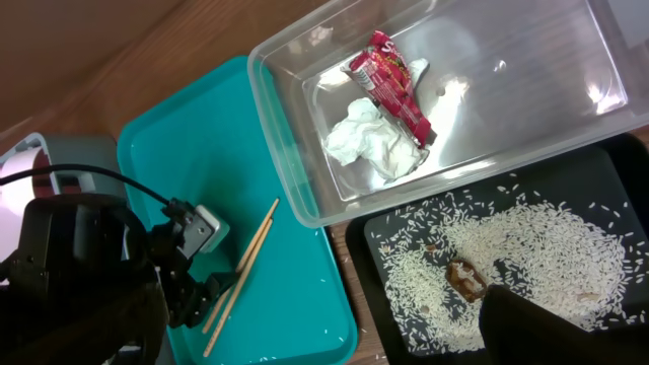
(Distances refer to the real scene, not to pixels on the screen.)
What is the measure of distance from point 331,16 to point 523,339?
0.298 m

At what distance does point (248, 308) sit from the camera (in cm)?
45.6

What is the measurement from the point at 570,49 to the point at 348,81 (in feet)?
0.705

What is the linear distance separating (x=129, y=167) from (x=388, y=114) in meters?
0.428

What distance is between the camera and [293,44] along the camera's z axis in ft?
1.077

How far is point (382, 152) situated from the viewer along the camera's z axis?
327mm

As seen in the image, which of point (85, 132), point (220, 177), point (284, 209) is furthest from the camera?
point (85, 132)

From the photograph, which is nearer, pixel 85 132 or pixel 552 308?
pixel 552 308

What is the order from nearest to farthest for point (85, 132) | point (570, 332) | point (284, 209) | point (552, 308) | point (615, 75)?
point (570, 332) < point (615, 75) < point (552, 308) < point (284, 209) < point (85, 132)

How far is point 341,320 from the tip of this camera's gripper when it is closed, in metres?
0.339

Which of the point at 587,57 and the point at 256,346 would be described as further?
the point at 256,346

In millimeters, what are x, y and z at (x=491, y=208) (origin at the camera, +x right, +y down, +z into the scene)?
(174, 28, 335)

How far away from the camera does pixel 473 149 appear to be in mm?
337

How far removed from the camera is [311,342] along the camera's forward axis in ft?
1.383

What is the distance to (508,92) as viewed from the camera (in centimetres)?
32.2

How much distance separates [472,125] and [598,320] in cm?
21.7

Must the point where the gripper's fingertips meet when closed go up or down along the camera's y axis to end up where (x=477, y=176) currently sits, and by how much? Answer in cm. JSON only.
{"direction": "up", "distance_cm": 3.8}

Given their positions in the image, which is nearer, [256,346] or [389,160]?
[389,160]

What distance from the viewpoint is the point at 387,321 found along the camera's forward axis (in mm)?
378

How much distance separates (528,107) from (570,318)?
207mm

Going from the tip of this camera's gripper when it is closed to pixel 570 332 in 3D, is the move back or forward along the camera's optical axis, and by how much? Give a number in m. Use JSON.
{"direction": "back", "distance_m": 0.030}

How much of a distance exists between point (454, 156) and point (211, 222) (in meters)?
0.270

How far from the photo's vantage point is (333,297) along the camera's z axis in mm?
407

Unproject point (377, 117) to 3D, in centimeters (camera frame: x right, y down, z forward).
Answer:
(5.9, -6.7, 34.4)

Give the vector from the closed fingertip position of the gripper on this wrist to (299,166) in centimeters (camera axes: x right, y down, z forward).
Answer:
(-2.3, -5.0, 25.6)

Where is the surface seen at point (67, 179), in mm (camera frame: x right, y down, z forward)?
(-362, -1, 464)

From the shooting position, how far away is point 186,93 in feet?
1.545
